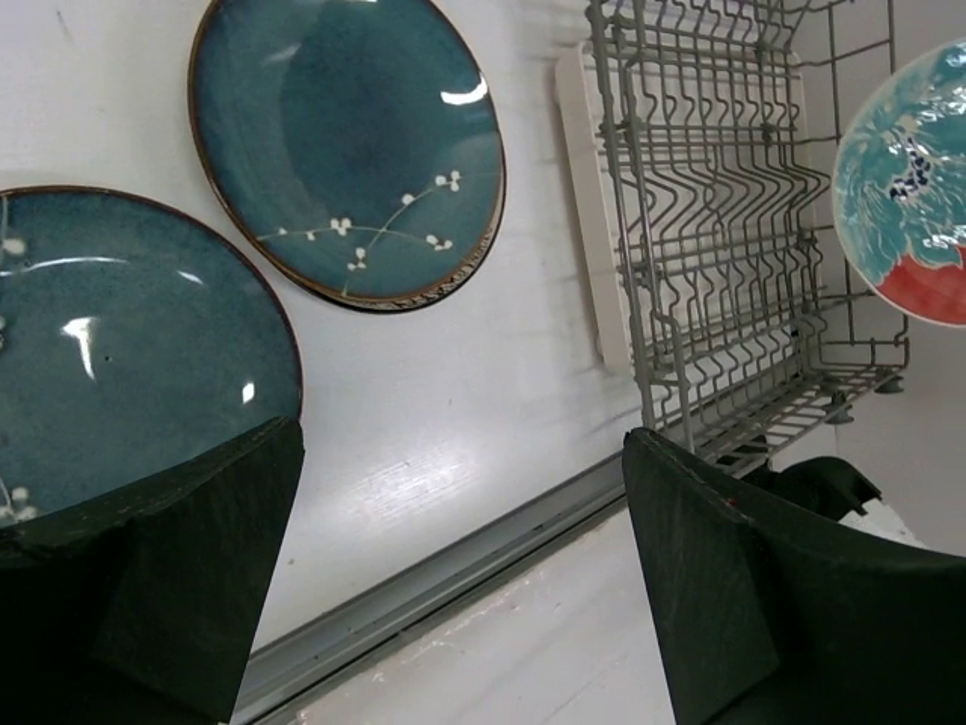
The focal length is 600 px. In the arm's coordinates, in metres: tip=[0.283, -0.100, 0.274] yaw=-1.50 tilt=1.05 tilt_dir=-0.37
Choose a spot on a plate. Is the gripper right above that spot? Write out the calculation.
Plate: pixel (343, 117)
Going straight down, the gripper lands at: (220, 399)
Error right in the picture ≈ 0.069 m
Error up in the picture ≈ 0.183 m
Picture right, in the arm's axes = (cos(yaw), sin(yaw)) = (cos(-1.50), sin(-1.50)) = (0.071, -0.997)
Picture up, in the arm's axes = (-sin(yaw), cos(yaw)) = (0.997, 0.071)
Move = error right * picture right + error up * picture up = 0.069 * (0.071, -0.997) + 0.183 * (0.997, 0.071) = (0.187, -0.056) m
Goal = tip + move = (0.283, -0.100) + (0.187, -0.056) = (0.470, -0.156) m
Distance to move = sqrt(0.187^2 + (-0.056)^2) = 0.195 m
Lined up (within 0.02 m)? 0.195 >= 0.02, so no
